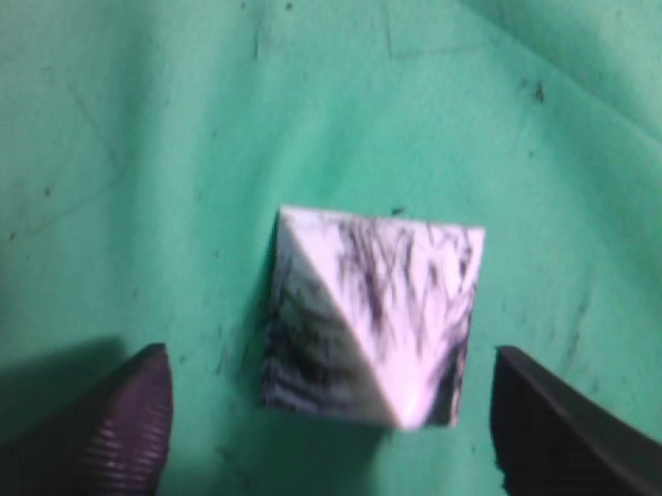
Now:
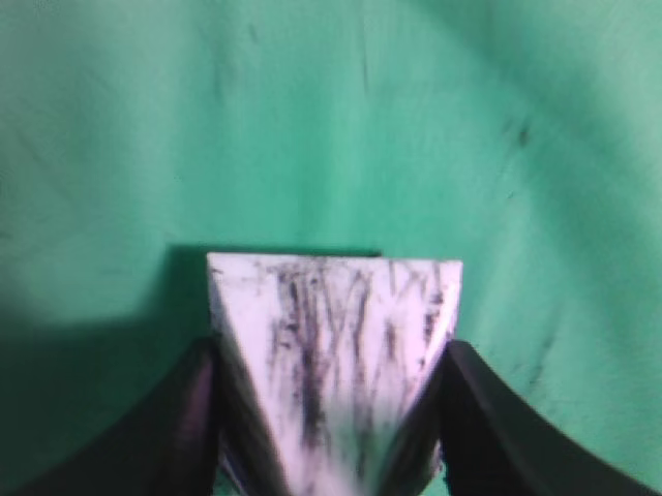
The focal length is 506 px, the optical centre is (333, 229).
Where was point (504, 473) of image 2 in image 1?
on the gripper
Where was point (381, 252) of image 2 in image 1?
[407, 208]
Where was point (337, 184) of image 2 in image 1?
[363, 141]
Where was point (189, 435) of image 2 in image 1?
on the gripper
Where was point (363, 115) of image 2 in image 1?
[386, 76]
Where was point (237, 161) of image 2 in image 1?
[270, 119]
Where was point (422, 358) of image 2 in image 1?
moved
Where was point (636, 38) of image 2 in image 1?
out of view
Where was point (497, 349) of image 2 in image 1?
[530, 314]
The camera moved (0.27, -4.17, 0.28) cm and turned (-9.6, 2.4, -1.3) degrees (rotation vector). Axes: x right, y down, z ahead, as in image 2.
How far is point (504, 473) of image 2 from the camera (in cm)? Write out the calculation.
In image 1: it moves with the camera, so can't triangulate
Estimated depth ≈ 6.4 cm
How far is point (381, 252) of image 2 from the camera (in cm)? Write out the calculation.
In image 1: (407, 208)
Lens distortion: small
With the camera's turn undone = (407, 208) rotated by (9.6, -2.4, 1.3) degrees = (388, 123)
Parallax in y = 123 - 252 = -129 px
Pixels from centre = 123 - 229 = -106 px
Depth = (focal length · move down - pixels from centre · move ahead) / parallax = (506 · (-4.17) - (-106) · 0.28) / (-129) = (-2110.02 - (-29.68)) / (-129) = -2080.34 / (-129) = 16.1 cm
